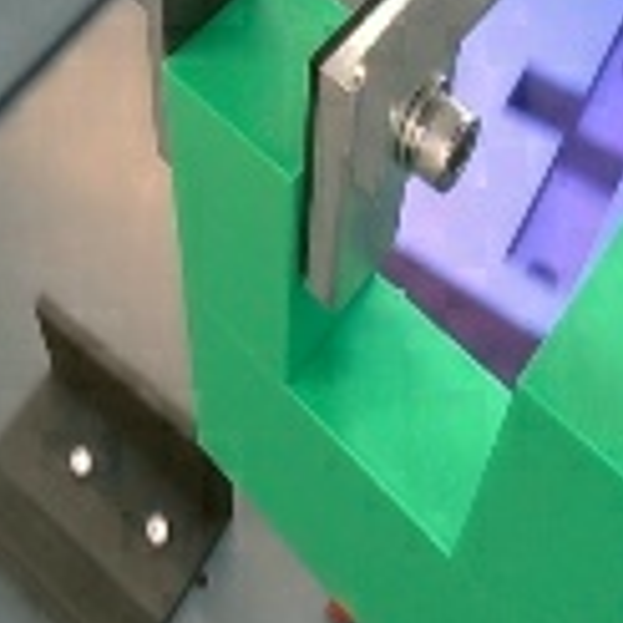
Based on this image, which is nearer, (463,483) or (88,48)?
(463,483)

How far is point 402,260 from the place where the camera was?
0.411 meters

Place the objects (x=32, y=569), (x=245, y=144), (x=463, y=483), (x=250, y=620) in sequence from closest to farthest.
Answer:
(x=245, y=144) < (x=463, y=483) < (x=32, y=569) < (x=250, y=620)

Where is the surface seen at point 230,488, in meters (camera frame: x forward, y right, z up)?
(0.376, -0.039, -0.064)

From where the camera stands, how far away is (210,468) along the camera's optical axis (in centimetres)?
36.2

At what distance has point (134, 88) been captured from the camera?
0.535 m

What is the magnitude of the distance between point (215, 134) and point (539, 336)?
0.934 ft

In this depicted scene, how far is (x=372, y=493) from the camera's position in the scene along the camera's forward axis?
15.5cm

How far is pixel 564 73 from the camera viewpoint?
470mm

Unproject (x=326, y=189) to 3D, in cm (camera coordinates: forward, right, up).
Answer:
(12.4, 0.2, 1.4)

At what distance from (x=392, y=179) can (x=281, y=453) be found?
0.061 metres

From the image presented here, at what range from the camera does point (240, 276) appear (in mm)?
149

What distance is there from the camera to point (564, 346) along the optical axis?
0.112 meters

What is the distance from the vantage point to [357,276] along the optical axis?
0.466 ft

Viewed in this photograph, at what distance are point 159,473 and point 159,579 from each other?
0.142ft

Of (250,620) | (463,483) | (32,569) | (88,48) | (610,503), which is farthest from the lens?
(88,48)

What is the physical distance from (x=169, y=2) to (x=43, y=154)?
0.406m

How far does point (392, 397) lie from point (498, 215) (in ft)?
0.901

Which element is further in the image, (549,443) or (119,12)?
(119,12)

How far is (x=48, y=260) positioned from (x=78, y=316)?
0.128 ft

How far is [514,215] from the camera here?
41.9cm

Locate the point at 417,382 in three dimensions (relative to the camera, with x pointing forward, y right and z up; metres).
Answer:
(0.162, 0.021, -0.011)
